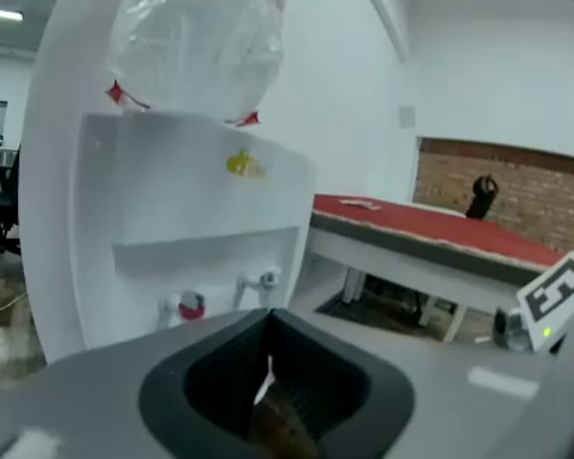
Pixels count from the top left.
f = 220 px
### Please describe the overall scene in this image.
A white water dispenser with two taps and a clear container on top stands near a white wall. To the right is a table with a red top, with a section of brick wall behind it. A grey surface with a dark, angular gripper-like part occupies the foreground.

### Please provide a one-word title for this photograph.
Indoors

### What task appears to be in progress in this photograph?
A gripper appears to be positioned in front of a water dispenser, although the exact task is unclear.

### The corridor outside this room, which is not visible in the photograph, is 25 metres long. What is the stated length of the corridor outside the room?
25 metres

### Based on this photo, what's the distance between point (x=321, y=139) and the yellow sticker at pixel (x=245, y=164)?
The direct distance between point (x=321, y=139) and the yellow sticker at pixel (x=245, y=164) works out to 77 cm.

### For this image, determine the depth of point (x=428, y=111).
Measured from the camera, point (x=428, y=111) is 173 cm away.

